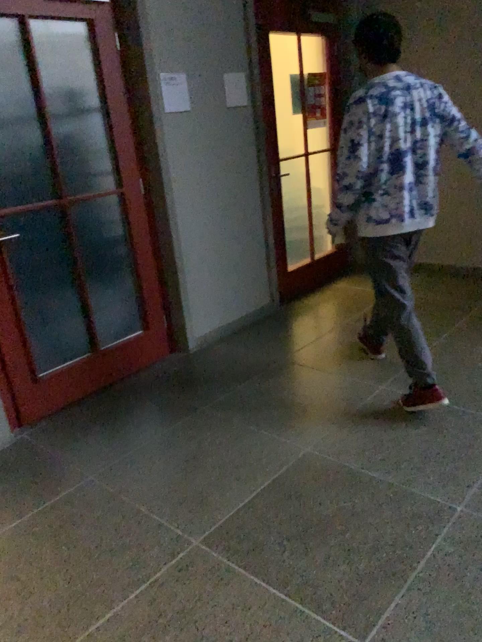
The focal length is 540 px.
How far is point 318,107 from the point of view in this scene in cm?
445

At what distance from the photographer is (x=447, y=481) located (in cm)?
208

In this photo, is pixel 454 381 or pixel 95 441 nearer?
pixel 95 441

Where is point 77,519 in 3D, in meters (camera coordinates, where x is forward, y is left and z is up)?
(2.10, 0.64, -0.81)

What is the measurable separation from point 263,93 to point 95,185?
1.53 meters

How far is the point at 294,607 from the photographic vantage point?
162 centimetres

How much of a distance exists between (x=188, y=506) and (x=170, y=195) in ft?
6.32

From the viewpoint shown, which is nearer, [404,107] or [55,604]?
[55,604]

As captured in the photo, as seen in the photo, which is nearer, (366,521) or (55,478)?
(366,521)

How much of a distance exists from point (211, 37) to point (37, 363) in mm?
2252

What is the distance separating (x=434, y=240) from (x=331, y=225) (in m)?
2.45

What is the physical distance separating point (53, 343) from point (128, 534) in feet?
4.19

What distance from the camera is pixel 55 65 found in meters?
2.77

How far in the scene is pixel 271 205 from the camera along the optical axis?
405cm

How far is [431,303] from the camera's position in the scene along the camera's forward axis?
399 centimetres

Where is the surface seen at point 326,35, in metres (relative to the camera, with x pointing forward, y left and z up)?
(4.39, -0.71, 2.29)

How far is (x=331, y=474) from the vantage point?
2.21 meters

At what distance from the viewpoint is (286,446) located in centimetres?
243

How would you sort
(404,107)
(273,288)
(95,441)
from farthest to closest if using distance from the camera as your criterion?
(273,288) → (95,441) → (404,107)

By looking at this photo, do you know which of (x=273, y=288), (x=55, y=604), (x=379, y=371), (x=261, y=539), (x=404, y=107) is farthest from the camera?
(x=273, y=288)

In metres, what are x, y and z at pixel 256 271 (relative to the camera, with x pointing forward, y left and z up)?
(4.05, -0.12, 0.33)

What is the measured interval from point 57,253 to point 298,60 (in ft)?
8.39

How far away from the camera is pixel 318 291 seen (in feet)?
14.8
